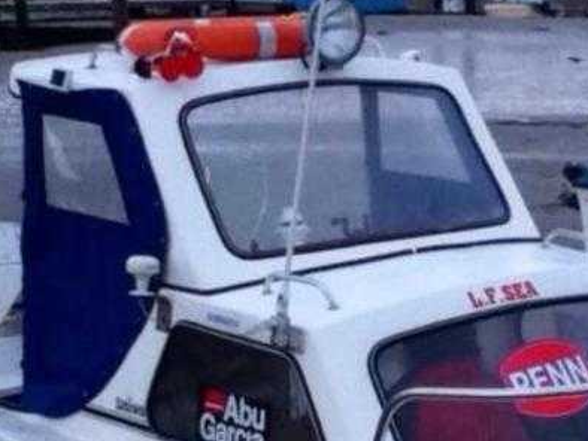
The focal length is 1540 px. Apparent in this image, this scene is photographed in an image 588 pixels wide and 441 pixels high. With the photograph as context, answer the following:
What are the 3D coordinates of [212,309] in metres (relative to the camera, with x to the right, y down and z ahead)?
(-0.25, 0.28, 4.82)

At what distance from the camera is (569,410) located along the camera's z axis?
15.3 feet

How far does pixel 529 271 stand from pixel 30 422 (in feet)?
6.40

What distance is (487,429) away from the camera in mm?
4532

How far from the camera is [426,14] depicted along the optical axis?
188ft

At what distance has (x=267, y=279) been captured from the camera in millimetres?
4878

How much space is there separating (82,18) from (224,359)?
4882 cm

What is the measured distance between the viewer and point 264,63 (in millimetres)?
5447

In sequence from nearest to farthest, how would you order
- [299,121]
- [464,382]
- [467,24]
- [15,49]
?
[464,382]
[299,121]
[15,49]
[467,24]

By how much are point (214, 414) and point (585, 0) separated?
2004 inches

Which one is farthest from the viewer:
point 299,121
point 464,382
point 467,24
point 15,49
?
point 467,24

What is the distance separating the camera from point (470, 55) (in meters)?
33.7

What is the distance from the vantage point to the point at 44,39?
123 feet

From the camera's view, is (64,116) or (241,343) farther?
(64,116)

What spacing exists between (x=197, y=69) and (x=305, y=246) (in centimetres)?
71

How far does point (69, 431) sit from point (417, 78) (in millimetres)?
1801

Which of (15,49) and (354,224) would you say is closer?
(354,224)

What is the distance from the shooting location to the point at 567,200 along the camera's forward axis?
12347mm

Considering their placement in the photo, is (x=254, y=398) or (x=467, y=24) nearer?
(x=254, y=398)

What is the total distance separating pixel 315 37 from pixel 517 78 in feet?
76.0

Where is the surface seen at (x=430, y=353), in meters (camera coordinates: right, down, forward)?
(0.41, 0.40, 4.62)

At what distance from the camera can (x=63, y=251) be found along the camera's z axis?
564cm

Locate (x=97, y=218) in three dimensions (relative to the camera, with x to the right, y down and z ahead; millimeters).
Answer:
(-683, -7, 5444)
